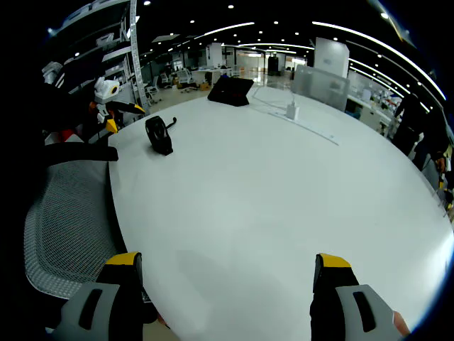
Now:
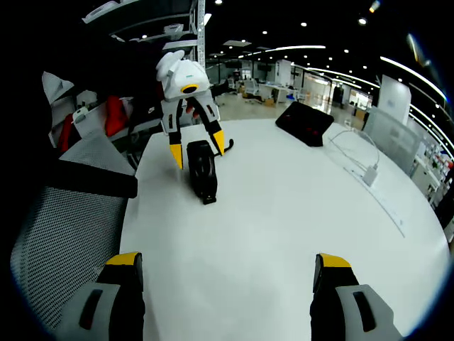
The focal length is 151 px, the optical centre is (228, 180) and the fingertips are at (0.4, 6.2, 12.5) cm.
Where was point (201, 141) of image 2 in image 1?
[154, 117]
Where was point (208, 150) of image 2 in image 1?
[161, 120]
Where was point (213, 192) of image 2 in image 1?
[170, 146]
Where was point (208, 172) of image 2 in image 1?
[163, 133]
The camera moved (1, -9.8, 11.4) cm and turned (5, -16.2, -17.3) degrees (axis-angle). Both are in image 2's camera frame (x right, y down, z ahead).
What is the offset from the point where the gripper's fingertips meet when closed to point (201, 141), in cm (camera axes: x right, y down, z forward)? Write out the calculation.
Match in image 1: (154, 117)
Lens distortion: too large to triangulate
Depth ≈ 27.6 cm
Right of the camera ≈ -5.1 cm
Down from the camera ≈ -7.4 cm
Offset = (right, down, depth) - fingertips = (-5.1, -7.4, 27.6) - (0.4, 6.2, 12.5) = (-5.5, -13.6, 15.1) cm
Would the fingertips close on that exact spot? no
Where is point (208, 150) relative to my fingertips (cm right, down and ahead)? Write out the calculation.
Match in image 1: (161, 120)
Lens distortion: too large to triangulate
Depth ≈ 26.5 cm
Right of the camera = (x - centre x) · depth / focal length = (208 - 228) · 26.5 / 151 = -3.5 cm
Down from the camera = (y - centre y) · depth / focal length = (150 - 180) · 26.5 / 151 = -5.3 cm
Offset = (right, down, depth) - fingertips = (-3.5, -5.3, 26.5) - (0.4, 6.2, 12.5) = (-3.9, -11.5, 14.0) cm
Would the fingertips close on that exact spot? no
